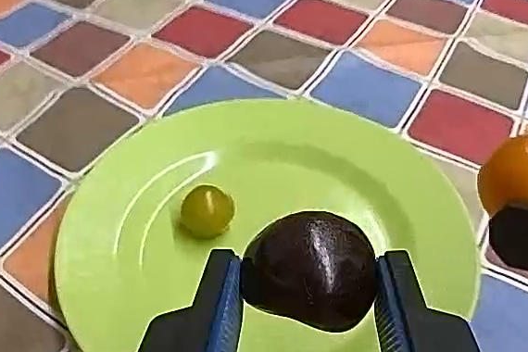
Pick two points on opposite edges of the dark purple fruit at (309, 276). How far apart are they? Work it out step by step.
Actual span ≈ 2.4 cm
Edges: (296, 320), (330, 213)
Span in pixels = √((330 − 296)² + (320 − 213)²) = 112 px
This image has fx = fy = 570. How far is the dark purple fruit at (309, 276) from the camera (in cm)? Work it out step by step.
Depth = focal length × actual span ÷ span in pixels = 570 × 2.4 ÷ 112 = 12.2 cm
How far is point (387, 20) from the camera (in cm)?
51.5
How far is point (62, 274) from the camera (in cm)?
26.0
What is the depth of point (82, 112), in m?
0.388
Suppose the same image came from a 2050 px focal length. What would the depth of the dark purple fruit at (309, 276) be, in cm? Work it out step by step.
Depth = focal length × actual span ÷ span in pixels = 2050 × 2.4 ÷ 112 = 43.9 cm
